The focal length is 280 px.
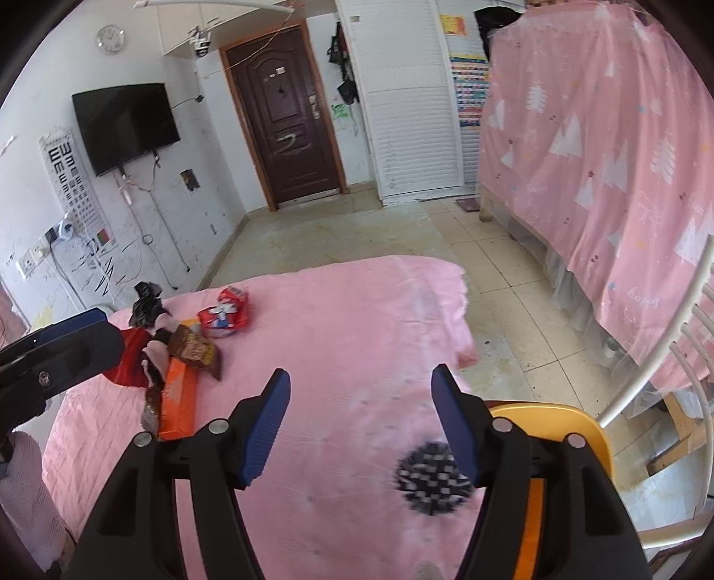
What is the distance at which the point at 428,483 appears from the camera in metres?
0.131

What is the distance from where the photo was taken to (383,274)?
288 mm

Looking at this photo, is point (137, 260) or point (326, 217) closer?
point (137, 260)

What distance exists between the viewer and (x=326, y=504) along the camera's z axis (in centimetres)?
13.3

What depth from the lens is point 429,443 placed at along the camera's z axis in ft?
0.499

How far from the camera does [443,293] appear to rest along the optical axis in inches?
11.30

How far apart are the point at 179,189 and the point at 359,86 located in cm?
156.8

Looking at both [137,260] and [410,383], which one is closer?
[410,383]

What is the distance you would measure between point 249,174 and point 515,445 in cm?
309.9

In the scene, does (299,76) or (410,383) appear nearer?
(410,383)

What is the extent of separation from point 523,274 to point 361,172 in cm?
201.0

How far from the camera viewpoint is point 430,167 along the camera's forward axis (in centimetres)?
209.8

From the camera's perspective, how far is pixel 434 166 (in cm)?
209.4

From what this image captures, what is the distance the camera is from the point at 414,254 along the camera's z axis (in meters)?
1.670

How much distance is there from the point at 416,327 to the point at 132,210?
1716 mm

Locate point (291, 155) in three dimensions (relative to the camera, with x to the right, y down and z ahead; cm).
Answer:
(-69.8, -154.6, 249.1)

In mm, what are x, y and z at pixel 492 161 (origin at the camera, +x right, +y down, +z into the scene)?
(853, -904, 1412)

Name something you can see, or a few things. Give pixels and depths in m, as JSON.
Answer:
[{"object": "red snack bag", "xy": [226, 312], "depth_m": 0.267}, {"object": "spiky black-and-white ball", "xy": [431, 480], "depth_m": 0.133}, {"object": "orange packet", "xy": [179, 397], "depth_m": 0.193}, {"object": "table", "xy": [379, 312], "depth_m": 0.246}, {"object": "brown wrapper", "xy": [197, 350], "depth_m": 0.224}]
